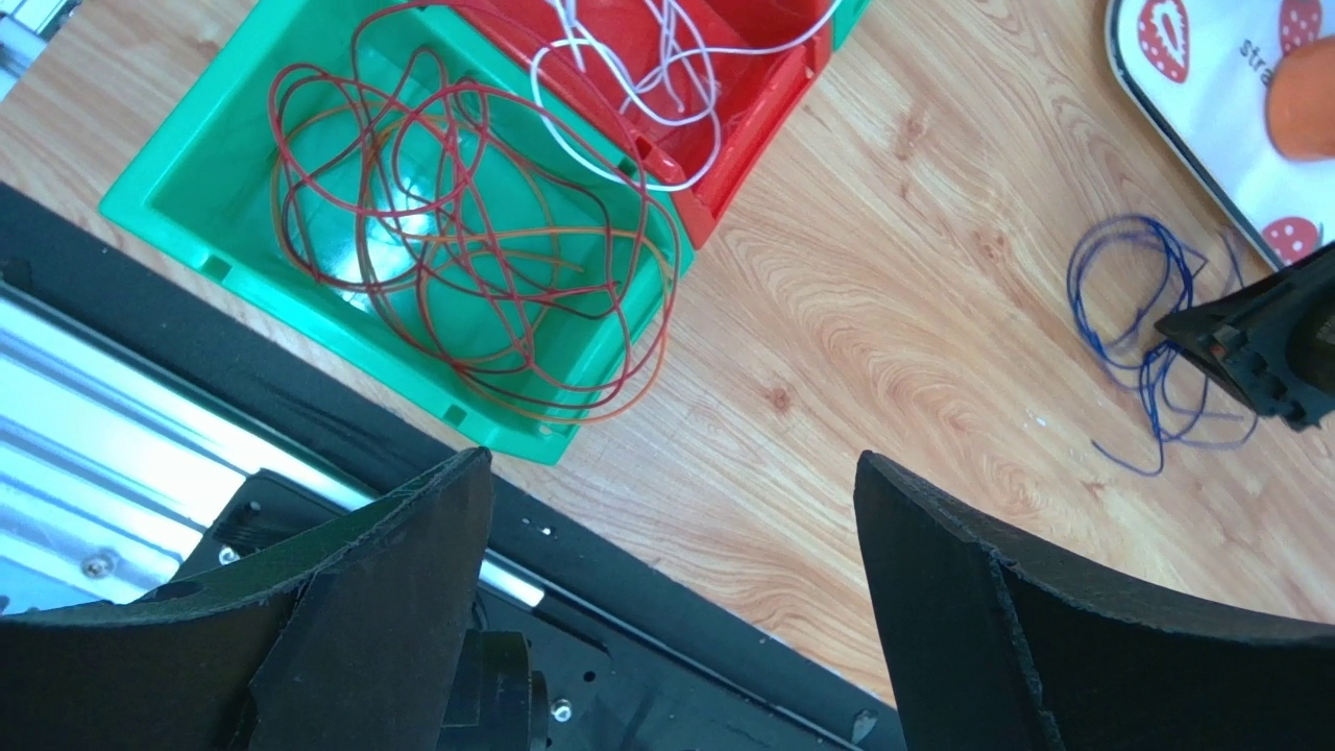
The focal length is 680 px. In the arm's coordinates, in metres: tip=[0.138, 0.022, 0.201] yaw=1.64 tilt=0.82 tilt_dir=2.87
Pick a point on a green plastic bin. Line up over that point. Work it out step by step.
Green plastic bin: pixel (188, 199)
Where the gripper would land: (556, 386)
Error right in the image: about -0.129 m
Error up in the image: about 0.070 m
Image right, in the arm's axes = (cos(yaw), sin(yaw)) = (cos(1.64), sin(1.64)) = (-0.069, 0.998)
Image up, in the arm's axes = (-sin(yaw), cos(yaw)) = (-0.998, -0.069)
Move = error right * image right + error up * image up = -0.129 * (-0.069, 0.998) + 0.070 * (-0.998, -0.069) = (-0.061, -0.134) m
Goal = tip + move = (0.138, 0.022) + (-0.061, -0.134) = (0.077, -0.112) m
Distance to move = sqrt((-0.061)^2 + (-0.134)^2) = 0.147 m
Lined up to begin with (within 0.02 m)? 0.147 >= 0.02, so no
